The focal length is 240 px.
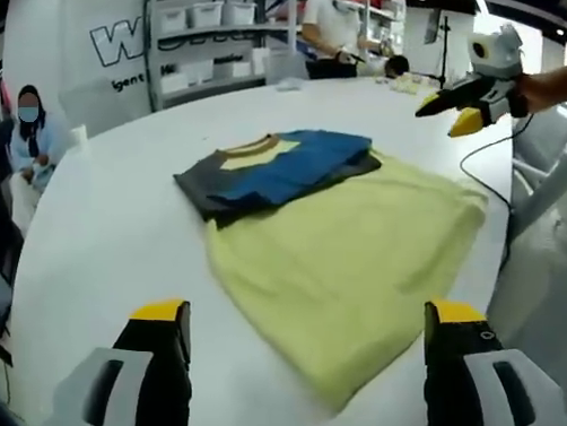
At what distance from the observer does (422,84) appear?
1460 millimetres

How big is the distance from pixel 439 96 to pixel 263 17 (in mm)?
3164

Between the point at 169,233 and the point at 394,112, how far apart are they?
74.9 centimetres

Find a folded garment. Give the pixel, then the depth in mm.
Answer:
(277,167), 369 mm

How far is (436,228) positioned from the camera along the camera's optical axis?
9.55 inches

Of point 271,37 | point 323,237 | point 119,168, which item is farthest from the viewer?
point 271,37

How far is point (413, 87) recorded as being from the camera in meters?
1.213

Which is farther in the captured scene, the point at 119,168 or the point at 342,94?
the point at 342,94

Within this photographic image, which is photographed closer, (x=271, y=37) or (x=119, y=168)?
(x=119, y=168)

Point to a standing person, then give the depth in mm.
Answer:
(337,23), 1206 mm

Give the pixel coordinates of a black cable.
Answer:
[462,167]

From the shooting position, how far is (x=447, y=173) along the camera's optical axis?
354mm

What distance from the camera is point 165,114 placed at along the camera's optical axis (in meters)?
0.818

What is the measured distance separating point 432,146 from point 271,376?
1.755 feet

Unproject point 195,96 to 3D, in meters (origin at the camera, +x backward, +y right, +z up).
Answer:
(-2.318, -1.007, 1.257)

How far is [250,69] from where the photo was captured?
86.88 inches

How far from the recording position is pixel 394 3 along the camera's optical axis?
2909 millimetres

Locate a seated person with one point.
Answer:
[32,136]

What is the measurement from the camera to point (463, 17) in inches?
110.33

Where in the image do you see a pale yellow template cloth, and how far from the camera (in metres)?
(342,260), 0.223 metres

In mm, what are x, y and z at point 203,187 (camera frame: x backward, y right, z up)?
(-330, -115, 36)

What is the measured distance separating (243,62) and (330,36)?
119.6cm

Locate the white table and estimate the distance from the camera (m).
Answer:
(116, 232), 0.274 m
